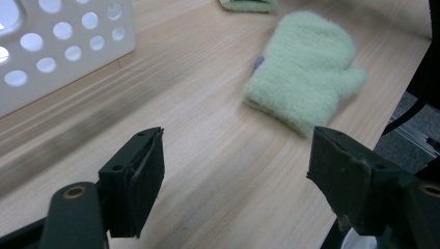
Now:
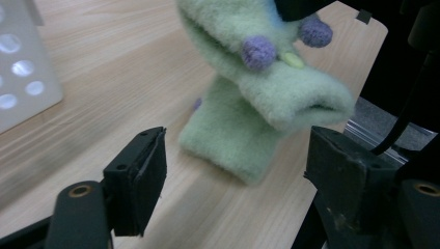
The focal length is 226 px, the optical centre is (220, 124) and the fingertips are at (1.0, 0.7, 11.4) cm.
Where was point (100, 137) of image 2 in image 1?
[169, 85]
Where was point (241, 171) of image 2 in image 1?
[304, 123]
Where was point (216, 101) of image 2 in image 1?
[279, 58]
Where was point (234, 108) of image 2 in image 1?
[297, 65]
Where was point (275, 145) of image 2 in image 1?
[337, 102]
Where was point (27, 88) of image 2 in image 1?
[112, 33]
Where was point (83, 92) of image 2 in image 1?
[151, 45]
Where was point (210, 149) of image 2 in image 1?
[275, 101]
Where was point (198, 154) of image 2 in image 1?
[263, 105]
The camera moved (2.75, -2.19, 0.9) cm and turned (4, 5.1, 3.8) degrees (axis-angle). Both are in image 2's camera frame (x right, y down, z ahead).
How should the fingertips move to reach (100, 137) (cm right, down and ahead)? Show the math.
In image 1: (169, 85)
Lens distortion: small
Corrected for the turn = (169, 85) rotated by (-4, -5.1, -3.8) degrees = (146, 104)
Parallax in x = 146 − 100 = 46 px
Pixels from centre = 146 − 220 = -74 px
Depth = (focal length × move right − pixels from centre × move ahead) ÷ parallax = (226 × 2.75 − (-74) × 0.9) ÷ 46 = (621.5 − (-66.6)) ÷ 46 = 688.1 ÷ 46 = 15.0 cm
Right of the camera = (x − centre x) × depth ÷ focal length = (100 − 220) × 15.0 ÷ 226 = -8.0 cm
Down from the camera = (y − centre y) × depth ÷ focal length = (137 − 124) × 15.0 ÷ 226 = 0.9 cm
From the fingertips = (right, down, depth) − fingertips = (-8.0, 0.9, 15.0) − (1.0, 0.7, 11.4) = (-9.0, 0.2, 3.6) cm
If I closed now, would that point be between the fingertips? no
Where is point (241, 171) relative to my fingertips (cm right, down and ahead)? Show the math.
In image 1: (304, 123)
Lens distortion: small
Corrected for the turn = (304, 123) rotated by (-4, -5.1, -3.8) degrees = (282, 134)
Parallax in x = 282 − 241 = 41 px
Pixels from centre = 282 − 220 = 62 px
Depth = (focal length × move right − pixels from centre × move ahead) ÷ parallax = (226 × 2.75 − 62 × 0.9) ÷ 41 = (621.5 − 55.8) ÷ 41 = 565.7 ÷ 41 = 13.8 cm
Right of the camera = (x − centre x) × depth ÷ focal length = (241 − 220) × 13.8 ÷ 226 = 1.3 cm
Down from the camera = (y − centre y) × depth ÷ focal length = (171 − 124) × 13.8 ÷ 226 = 2.9 cm
From the fingertips = (right, down, depth) − fingertips = (1.3, 2.9, 13.8) − (1.0, 0.7, 11.4) = (0.3, 2.2, 2.4) cm
If I closed now, would that point be between the fingertips? no
